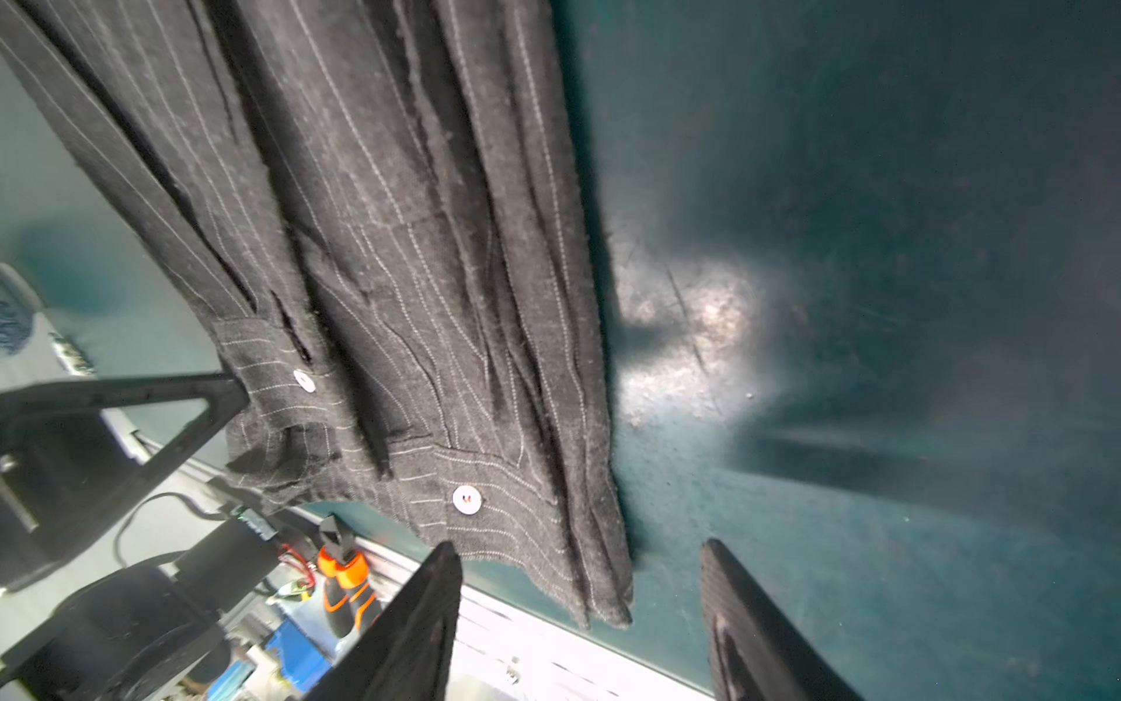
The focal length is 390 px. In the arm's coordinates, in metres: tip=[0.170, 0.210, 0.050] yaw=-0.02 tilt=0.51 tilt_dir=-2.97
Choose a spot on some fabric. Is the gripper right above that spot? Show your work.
Fabric: at (434, 210)
Spot straight below the gripper: (623, 446)
Error right in the image ≈ -0.052 m
Error up in the image ≈ 0.066 m
Image right, in the arm's axes = (cos(yaw), sin(yaw)) = (cos(-0.02), sin(-0.02)) = (1.000, -0.020)
Image up, in the arm's axes = (-sin(yaw), cos(yaw)) = (0.020, 1.000)
Move = error right · image right + error up · image up = -0.052 · (1.000, -0.020) + 0.066 · (0.020, 1.000) = (-0.051, 0.067) m
Target = tip + move = (0.170, 0.210) + (-0.051, 0.067) = (0.119, 0.277) m
Length of the move = √((-0.051)² + 0.067²) = 0.084 m
Lined up (within 0.02 m)? 0.084 ≥ 0.02, so no
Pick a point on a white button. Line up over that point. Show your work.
White button: at (465, 498)
Spot straight below the gripper: (623, 446)
Error right in the image ≈ -0.062 m
Error up in the image ≈ -0.046 m
Image right, in the arm's axes = (cos(yaw), sin(yaw)) = (cos(-0.02), sin(-0.02)) = (1.000, -0.020)
Image up, in the arm's axes = (-sin(yaw), cos(yaw)) = (0.020, 1.000)
Move = error right · image right + error up · image up = -0.062 · (1.000, -0.020) + (-0.046) · (0.020, 1.000) = (-0.063, -0.045) m
Target = tip + move = (0.170, 0.210) + (-0.063, -0.045) = (0.107, 0.165) m
Length of the move = √((-0.063)² + (-0.045)²) = 0.077 m
Already lined up (within 0.02 m)? 0.077 ≥ 0.02, so no
